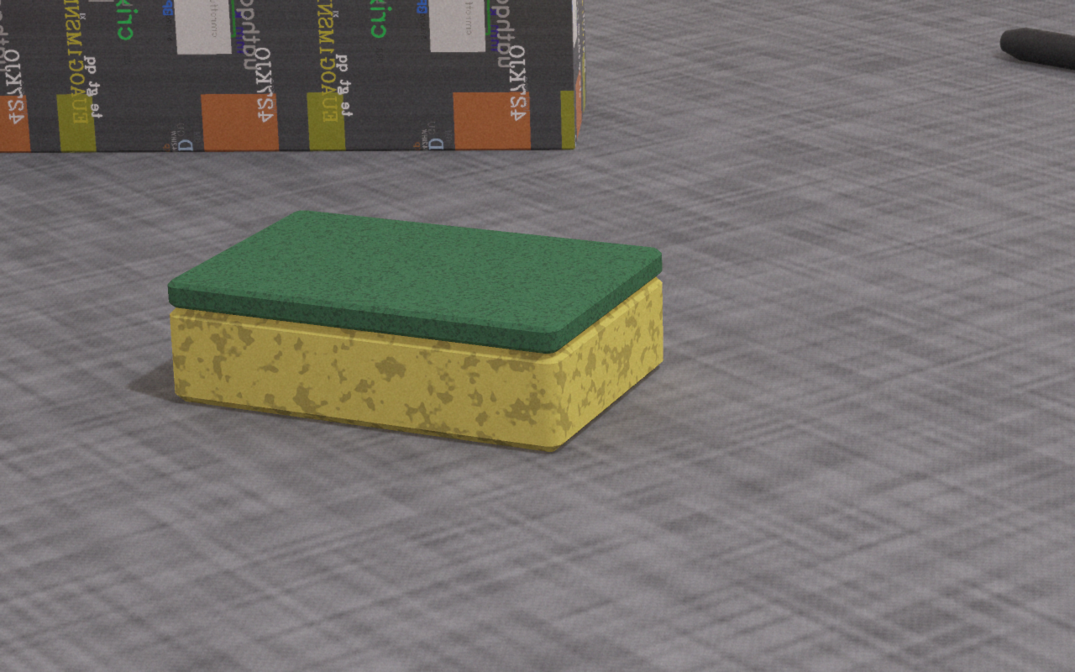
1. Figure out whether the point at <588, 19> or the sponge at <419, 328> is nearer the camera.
The sponge at <419, 328>.
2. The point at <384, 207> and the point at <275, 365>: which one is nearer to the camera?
The point at <275, 365>.
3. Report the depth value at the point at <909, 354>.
68.1 cm.
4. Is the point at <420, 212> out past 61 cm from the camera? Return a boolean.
True
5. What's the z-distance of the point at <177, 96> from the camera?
86.4 cm.
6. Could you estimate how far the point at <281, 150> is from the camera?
86.7 cm.
